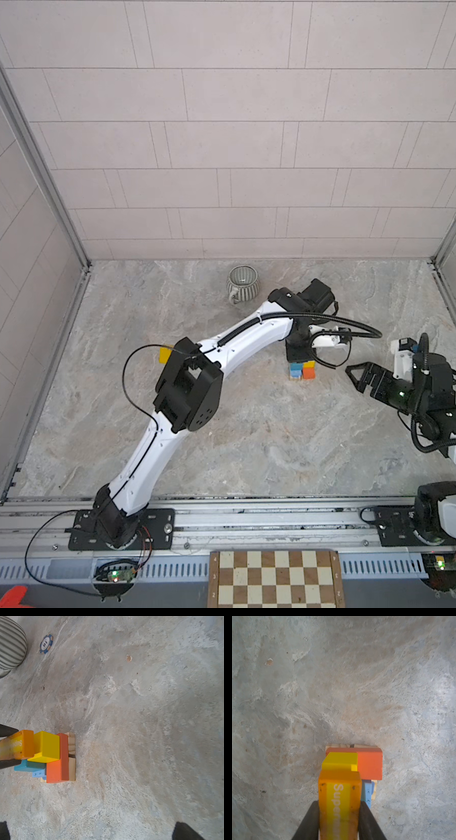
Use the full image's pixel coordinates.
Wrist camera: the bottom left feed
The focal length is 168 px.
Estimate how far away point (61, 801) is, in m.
0.24
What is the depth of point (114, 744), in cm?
20.9
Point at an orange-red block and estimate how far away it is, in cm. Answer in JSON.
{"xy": [57, 769], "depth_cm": 21.9}
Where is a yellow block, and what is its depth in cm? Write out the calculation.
Location: (46, 746)
Opposite edges: (34, 746), (60, 748)
Span in pixels = √((60 - 34)² + (748 - 746)²) = 26 px
Physical span ≈ 3.3 cm
Depth = focal length · physical span / span in pixels = 168 · 3.3 / 26 = 21.3 cm
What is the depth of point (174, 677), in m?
0.18
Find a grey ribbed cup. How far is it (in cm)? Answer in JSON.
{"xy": [3, 642], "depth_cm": 35.1}
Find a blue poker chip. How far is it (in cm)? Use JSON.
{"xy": [46, 644], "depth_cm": 35.2}
